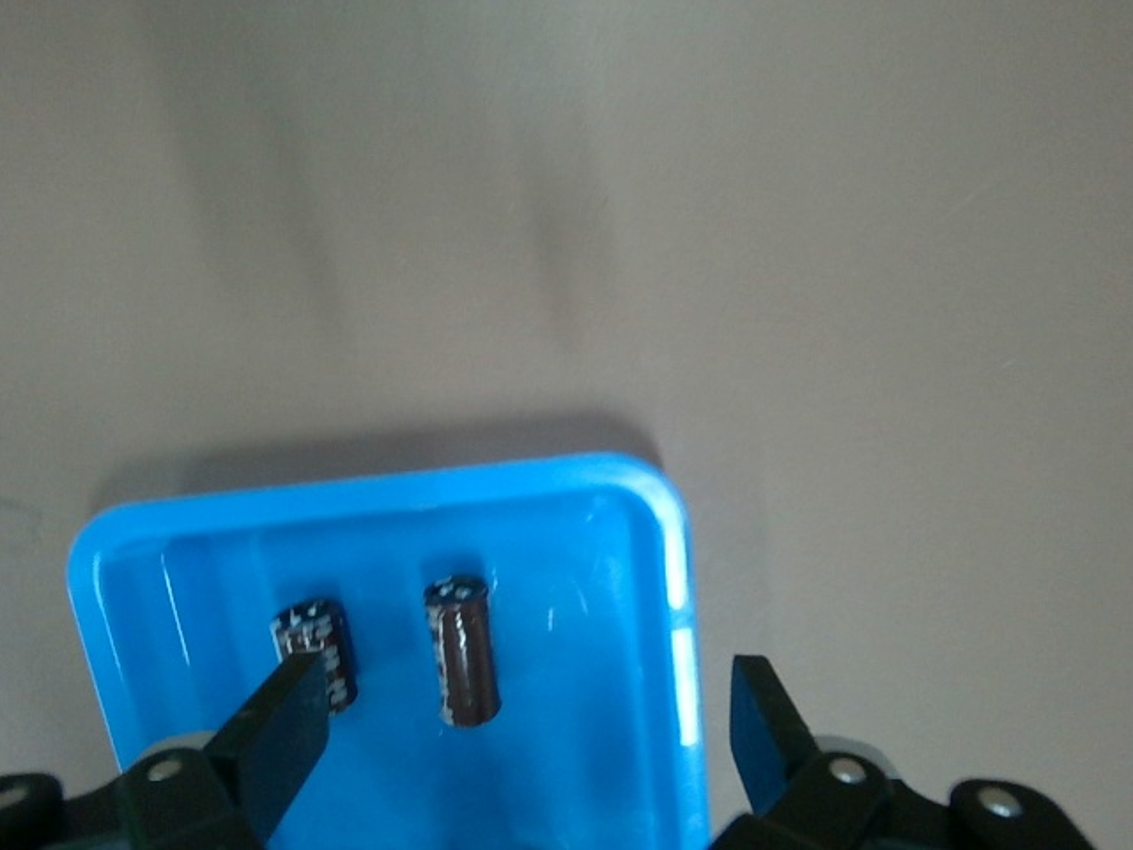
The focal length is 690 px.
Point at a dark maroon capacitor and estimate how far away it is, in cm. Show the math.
Position in the image: (457, 597)
Edge pixels: (454, 576), (471, 725)
Size in pixels = sqrt((471 - 454)^2 + (725 - 576)^2) = 150 px
True size ≈ 6.7 cm
Depth = focal length * true size / size in pixels = 690 * 6.7 / 150 = 30.8 cm
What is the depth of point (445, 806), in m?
0.348
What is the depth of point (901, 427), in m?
0.314
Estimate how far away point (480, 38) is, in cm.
27.2
